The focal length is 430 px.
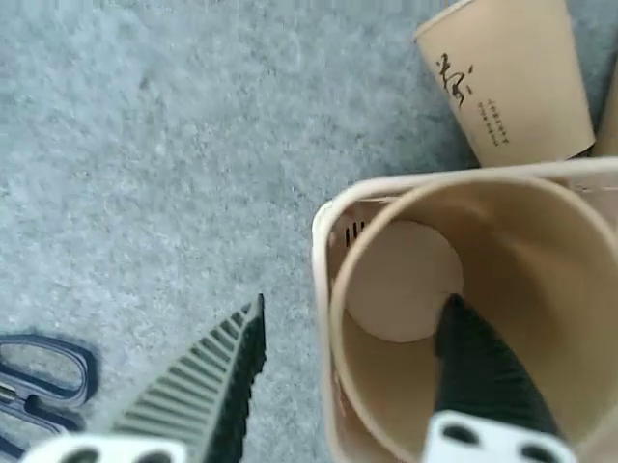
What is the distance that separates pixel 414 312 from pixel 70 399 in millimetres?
212

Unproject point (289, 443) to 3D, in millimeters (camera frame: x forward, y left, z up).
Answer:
(272, 10, -132)

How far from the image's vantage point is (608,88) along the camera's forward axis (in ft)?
0.795

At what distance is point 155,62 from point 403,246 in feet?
0.566

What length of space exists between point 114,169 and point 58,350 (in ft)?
0.375

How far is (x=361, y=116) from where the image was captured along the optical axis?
9.72 inches

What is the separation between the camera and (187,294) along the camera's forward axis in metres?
0.262

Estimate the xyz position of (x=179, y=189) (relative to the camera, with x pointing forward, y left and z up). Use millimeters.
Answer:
(256, 74, 25)

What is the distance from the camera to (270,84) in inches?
9.74

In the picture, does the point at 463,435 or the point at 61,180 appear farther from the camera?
the point at 61,180

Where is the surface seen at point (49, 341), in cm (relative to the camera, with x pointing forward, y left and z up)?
(26.3, 15.4, -6.7)

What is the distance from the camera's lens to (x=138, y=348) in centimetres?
26.8

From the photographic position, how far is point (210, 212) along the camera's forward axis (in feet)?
0.839

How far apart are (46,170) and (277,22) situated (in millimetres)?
160

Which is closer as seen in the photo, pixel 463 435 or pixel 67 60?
pixel 463 435

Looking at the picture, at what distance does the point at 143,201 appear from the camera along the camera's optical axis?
0.844ft

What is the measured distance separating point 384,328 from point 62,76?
0.232 metres

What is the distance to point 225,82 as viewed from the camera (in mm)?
249

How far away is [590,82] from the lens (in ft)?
0.797

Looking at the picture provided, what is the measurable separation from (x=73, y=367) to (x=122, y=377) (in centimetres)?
3.0

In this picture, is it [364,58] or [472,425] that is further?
[364,58]
